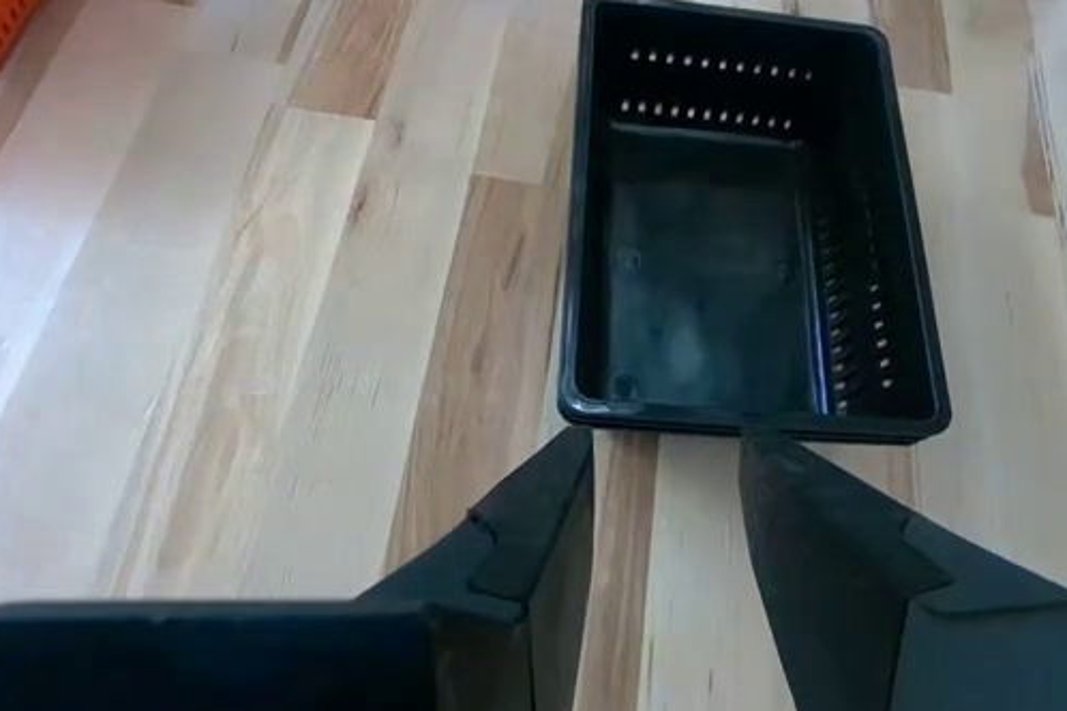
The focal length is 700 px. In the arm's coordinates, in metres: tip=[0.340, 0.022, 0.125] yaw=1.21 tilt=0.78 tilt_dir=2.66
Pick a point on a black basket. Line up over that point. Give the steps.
Black basket: at (750, 313)
Spot straight below the gripper: (596, 565)
Error right in the picture ≈ 0.061 m
Error up in the picture ≈ 0.096 m
Picture right, in the arm's axes = (cos(yaw), sin(yaw)) = (cos(1.21), sin(1.21)) = (0.353, 0.936)
Picture up, in the arm's axes = (-sin(yaw), cos(yaw)) = (-0.936, 0.353)
Move = error right × picture right + error up × picture up = 0.061 × (0.353, 0.936) + 0.096 × (-0.936, 0.353) = (-0.068, 0.091) m
New position = tip + move = (0.340, 0.022) + (-0.068, 0.091) = (0.272, 0.113) m
Distance to move = √((-0.068)² + 0.091²) = 0.114 m
Lined up to begin with (within 0.02 m)? 0.114 ≥ 0.02, so no
